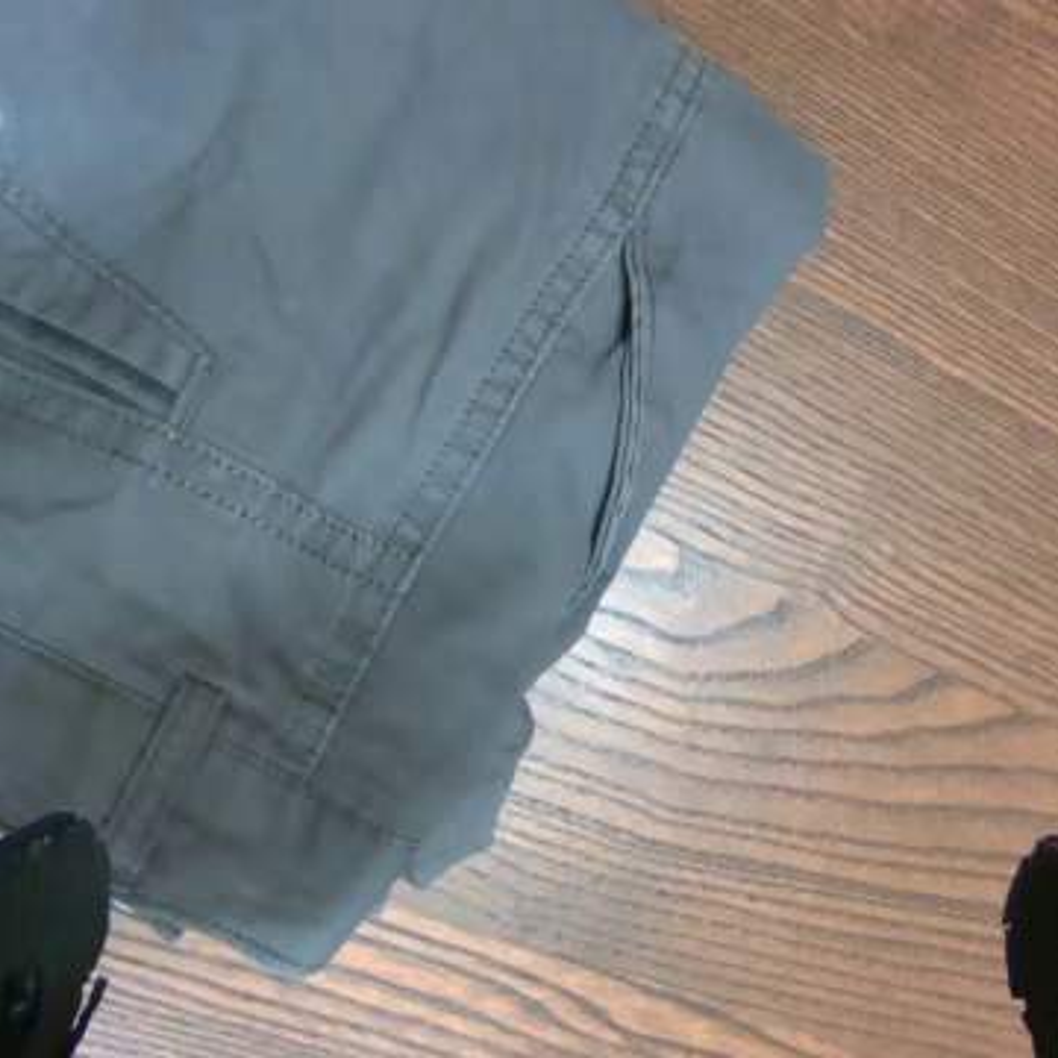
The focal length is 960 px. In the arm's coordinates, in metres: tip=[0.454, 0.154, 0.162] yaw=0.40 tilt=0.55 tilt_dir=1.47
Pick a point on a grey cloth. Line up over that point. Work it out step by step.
Grey cloth: at (186, 318)
Where the gripper would land: (401, 690)
Error right in the picture ~ -0.049 m
Error up in the picture ~ 0.082 m
Picture right, in the arm's axes = (cos(yaw), sin(yaw)) = (cos(0.40), sin(0.40)) = (0.921, 0.389)
Picture up, in the arm's axes = (-sin(yaw), cos(yaw)) = (-0.389, 0.921)
Move = error right * picture right + error up * picture up = -0.049 * (0.921, 0.389) + 0.082 * (-0.389, 0.921) = (-0.077, 0.056) m
Goal = tip + move = (0.454, 0.154) + (-0.077, 0.056) = (0.377, 0.210) m
Distance to move = sqrt((-0.077)**2 + 0.056**2) = 0.095 m
Lined up before moving (within 0.02 m)? 0.095 >= 0.02, so no
